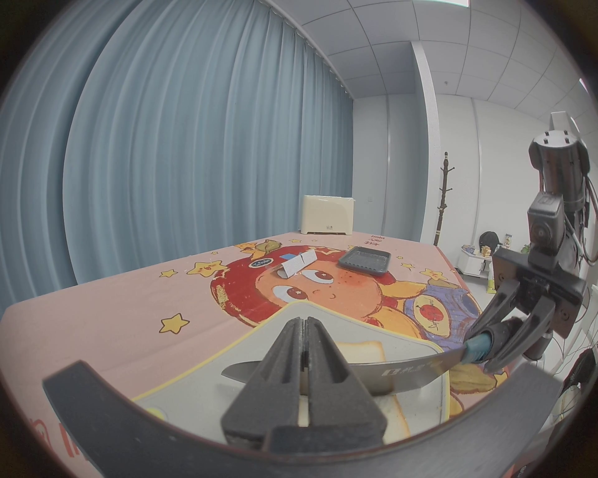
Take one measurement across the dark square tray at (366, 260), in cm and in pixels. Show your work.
Physical size: about 11.3 cm
Endpoints: (342, 256), (388, 265)
Apparent size = sqrt((388 - 342)^2 + (265 - 256)^2) = 47 px
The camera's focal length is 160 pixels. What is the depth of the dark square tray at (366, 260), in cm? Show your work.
Distance = focal length * physical size / apparent size = 160 * 11.3 / 47 = 38.5 cm
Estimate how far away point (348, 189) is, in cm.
259.9
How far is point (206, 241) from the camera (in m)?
0.864
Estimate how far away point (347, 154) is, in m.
2.403
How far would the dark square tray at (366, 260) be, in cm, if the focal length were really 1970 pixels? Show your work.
Distance = focal length * physical size / apparent size = 1970 * 11.3 / 47 = 473.6 cm
